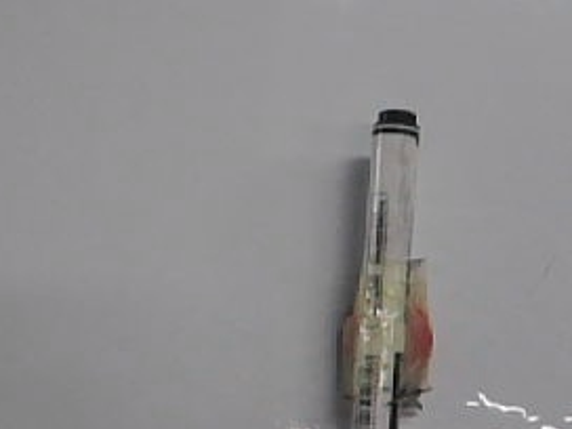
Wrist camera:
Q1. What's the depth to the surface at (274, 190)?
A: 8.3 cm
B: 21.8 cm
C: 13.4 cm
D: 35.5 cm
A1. D

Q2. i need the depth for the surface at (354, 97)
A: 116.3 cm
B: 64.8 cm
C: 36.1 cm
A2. C

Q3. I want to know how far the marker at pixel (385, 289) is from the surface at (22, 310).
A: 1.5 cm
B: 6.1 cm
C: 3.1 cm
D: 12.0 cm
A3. D

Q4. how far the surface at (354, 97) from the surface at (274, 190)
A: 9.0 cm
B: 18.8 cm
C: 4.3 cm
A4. C

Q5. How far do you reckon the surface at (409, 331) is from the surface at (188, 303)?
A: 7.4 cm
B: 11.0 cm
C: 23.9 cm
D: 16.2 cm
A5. A

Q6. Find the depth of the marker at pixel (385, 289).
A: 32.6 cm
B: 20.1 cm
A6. A

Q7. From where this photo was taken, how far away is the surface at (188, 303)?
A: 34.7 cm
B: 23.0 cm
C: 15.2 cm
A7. A

